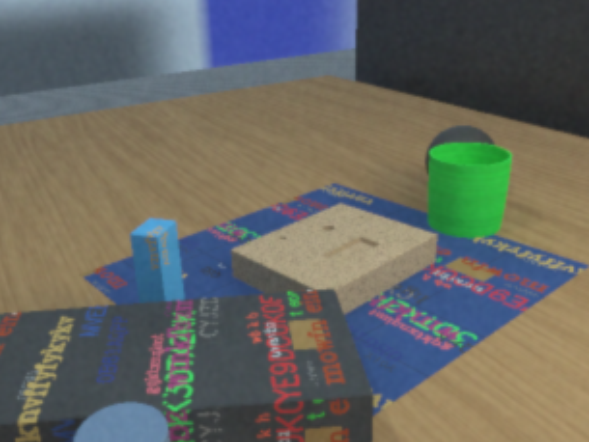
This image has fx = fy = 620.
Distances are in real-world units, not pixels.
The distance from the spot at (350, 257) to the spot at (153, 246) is 6.1 inches.
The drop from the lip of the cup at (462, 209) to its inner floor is 2.4 inches.
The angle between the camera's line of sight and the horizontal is 24°.
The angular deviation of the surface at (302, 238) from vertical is 90°.
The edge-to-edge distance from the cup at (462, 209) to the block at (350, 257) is 1.8 inches.
